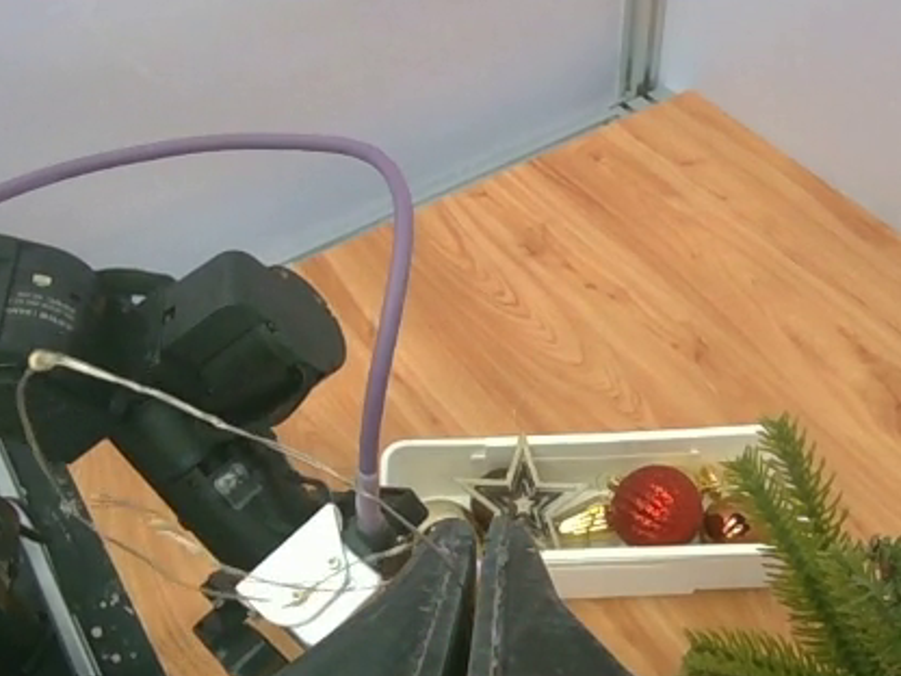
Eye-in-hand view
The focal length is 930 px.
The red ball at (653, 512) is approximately two inches in width.
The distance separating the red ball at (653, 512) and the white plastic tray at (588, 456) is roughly three inches.
